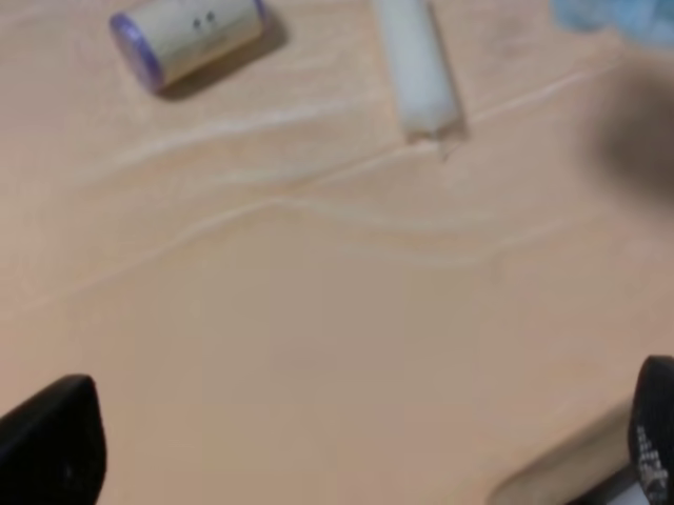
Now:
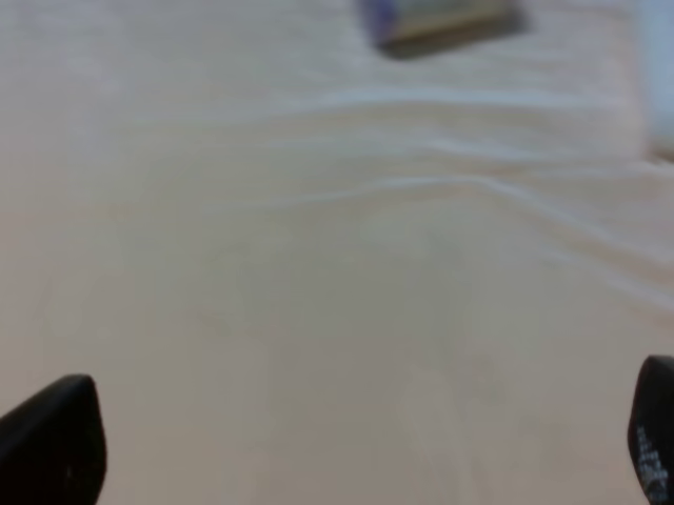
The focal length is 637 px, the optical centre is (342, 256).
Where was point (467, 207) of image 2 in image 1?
[274, 242]
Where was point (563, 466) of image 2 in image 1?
[394, 452]
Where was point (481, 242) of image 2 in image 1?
[294, 272]
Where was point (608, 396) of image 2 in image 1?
[416, 381]
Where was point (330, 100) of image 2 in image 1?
[122, 161]
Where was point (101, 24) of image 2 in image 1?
out of view
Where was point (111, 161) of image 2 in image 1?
out of view
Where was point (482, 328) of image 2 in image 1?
[311, 354]
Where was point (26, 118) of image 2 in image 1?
out of view
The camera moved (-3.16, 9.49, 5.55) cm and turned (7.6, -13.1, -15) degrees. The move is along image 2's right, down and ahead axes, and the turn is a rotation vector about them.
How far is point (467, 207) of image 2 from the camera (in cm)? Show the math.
Match in image 1: (274, 242)
Lens distortion: small
Without the rotation = (274, 242) rotated by (-7.6, 13.1, 15) degrees = (414, 328)
Parallax in y = 328 − 207 = 121 px
Pixels from centre = 328 − 256 = 72 px
Depth = (focal length × move down − pixels from centre × move ahead) ÷ parallax = (637 × 9.49 − 72 × 5.55) ÷ 121 = (6045.13 − 399.6) ÷ 121 = 5645.53 ÷ 121 = 46.7 cm
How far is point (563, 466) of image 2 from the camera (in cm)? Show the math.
Match in image 1: (394, 452)
Lens distortion: small
Without the rotation = (394, 452) rotated by (-7.6, 13.1, 15) degrees = (481, 586)
Parallax in y = 586 − 466 = 120 px
Pixels from centre = 586 − 256 = 330 px
Depth = (focal length × move down − pixels from centre × move ahead) ÷ parallax = (637 × 9.49 − 330 × 5.55) ÷ 120 = (6045.13 − 1831.5) ÷ 120 = 4213.63 ÷ 120 = 35.1 cm
